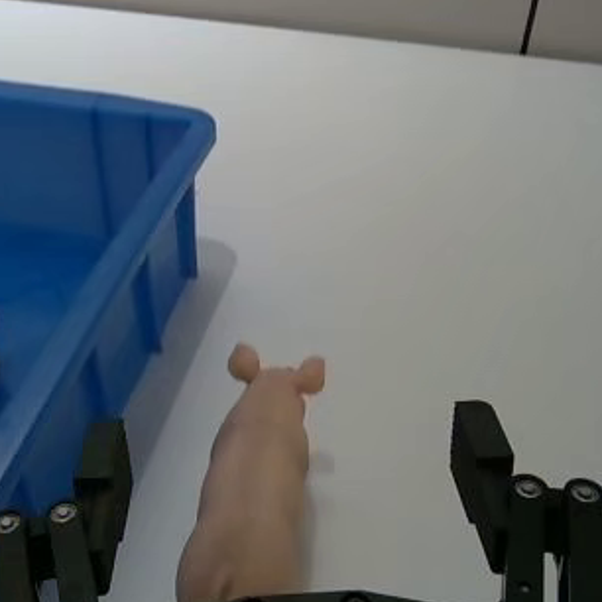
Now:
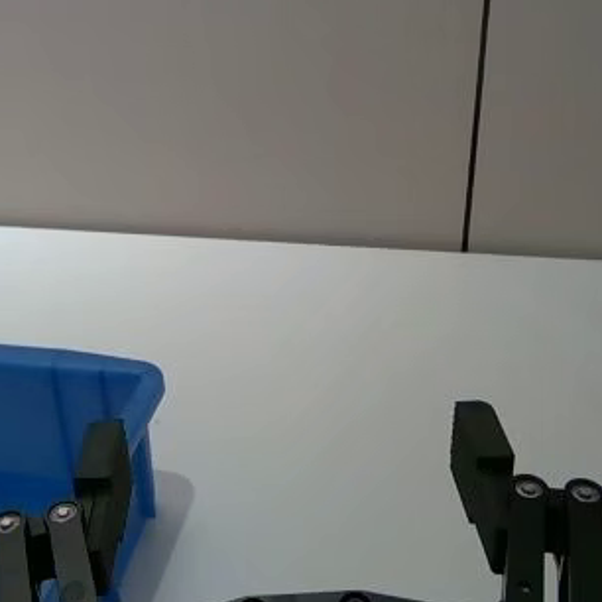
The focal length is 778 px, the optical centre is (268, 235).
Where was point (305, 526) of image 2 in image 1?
[354, 297]
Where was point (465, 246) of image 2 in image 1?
[525, 48]
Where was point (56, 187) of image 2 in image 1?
out of view
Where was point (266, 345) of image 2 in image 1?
[311, 129]
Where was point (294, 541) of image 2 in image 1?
[342, 311]
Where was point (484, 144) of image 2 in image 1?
out of view
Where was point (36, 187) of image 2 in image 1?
out of view
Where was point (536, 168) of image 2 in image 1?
out of view
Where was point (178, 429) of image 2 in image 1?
[218, 201]
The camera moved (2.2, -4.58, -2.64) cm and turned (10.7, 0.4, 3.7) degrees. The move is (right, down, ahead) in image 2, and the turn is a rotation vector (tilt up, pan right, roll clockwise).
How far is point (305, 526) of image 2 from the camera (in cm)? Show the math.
In image 1: (354, 297)
Lens distortion: small
With the camera's turn undone = (354, 297) rotated by (-10.7, -0.4, -3.7) degrees = (360, 441)
Parallax in y = 441 − 526 = -85 px
Pixels from centre = 441 − 235 = 206 px
Depth = (focal length × move down − pixels from centre × move ahead) / parallax = (778 × (-4.58) − 206 × (-2.64)) / (-85) = (-3563.24 − (-543.84)) / (-85) = -3019.4 / (-85) = 35.5 cm
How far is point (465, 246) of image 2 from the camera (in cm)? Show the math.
In image 1: (525, 48)
Lens distortion: small
With the camera's turn undone = (525, 48) rotated by (-10.7, -0.4, -3.7) degrees = (504, 182)
Parallax in y = 182 − 246 = -64 px
Pixels from centre = 182 − 235 = -53 px
Depth = (focal length × move down − pixels from centre × move ahead) / parallax = (778 × (-4.58) − (-53) × (-2.64)) / (-64) = (-3563.24 − 139.92) / (-64) = -3703.16 / (-64) = 57.9 cm
